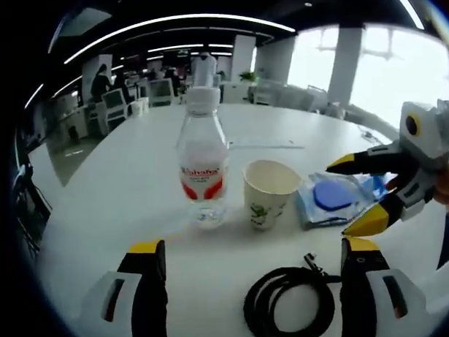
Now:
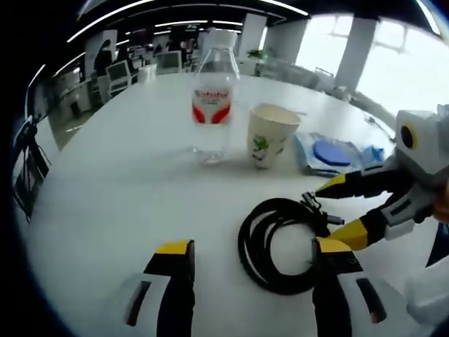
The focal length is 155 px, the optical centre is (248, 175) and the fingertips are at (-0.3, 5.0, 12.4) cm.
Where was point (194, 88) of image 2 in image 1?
[180, 165]
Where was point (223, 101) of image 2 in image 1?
[213, 177]
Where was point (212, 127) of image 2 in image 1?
[205, 201]
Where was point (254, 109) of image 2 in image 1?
[248, 172]
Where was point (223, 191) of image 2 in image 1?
[224, 261]
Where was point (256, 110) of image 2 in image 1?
[250, 173]
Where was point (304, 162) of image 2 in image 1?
[304, 217]
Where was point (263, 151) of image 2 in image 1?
[262, 218]
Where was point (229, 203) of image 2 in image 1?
[232, 274]
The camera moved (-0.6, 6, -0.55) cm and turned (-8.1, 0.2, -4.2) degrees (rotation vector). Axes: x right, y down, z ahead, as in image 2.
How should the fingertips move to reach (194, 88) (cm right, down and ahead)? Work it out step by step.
Match in image 1: (180, 165)
Lens distortion: too large to triangulate
Estimated depth ≈ 14.4 cm
Right of the camera ≈ -6.0 cm
Down from the camera ≈ -9.6 cm
Offset = (right, down, depth) − fingertips = (-6.0, -9.6, 14.4) − (-0.3, 5.0, 12.4) = (-5.7, -14.6, 2.0) cm
If I closed now, would that point be between the fingertips? no
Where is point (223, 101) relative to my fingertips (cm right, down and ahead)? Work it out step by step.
Match in image 1: (213, 177)
Lens distortion: too large to triangulate
Estimated depth ≈ 15.8 cm
Right of the camera ≈ -2.8 cm
Down from the camera ≈ -8.3 cm
Offset = (right, down, depth) − fingertips = (-2.8, -8.3, 15.8) − (-0.3, 5.0, 12.4) = (-2.5, -13.3, 3.4) cm
If I closed now, would that point be between the fingertips? no
